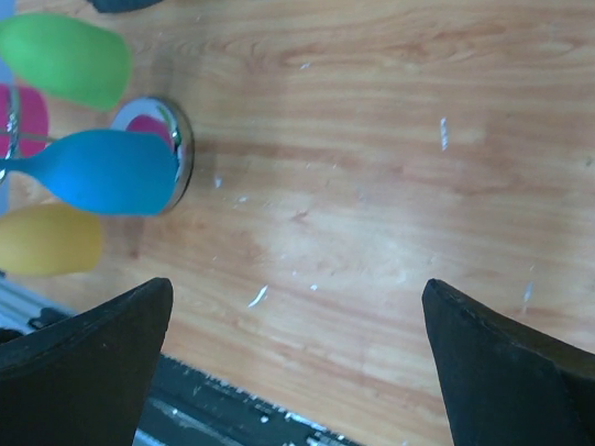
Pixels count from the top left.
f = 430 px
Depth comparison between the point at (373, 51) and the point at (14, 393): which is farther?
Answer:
point at (373, 51)
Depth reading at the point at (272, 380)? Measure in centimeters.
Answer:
45.4
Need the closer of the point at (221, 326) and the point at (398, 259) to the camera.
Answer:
point at (398, 259)
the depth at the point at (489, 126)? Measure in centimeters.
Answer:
33.3
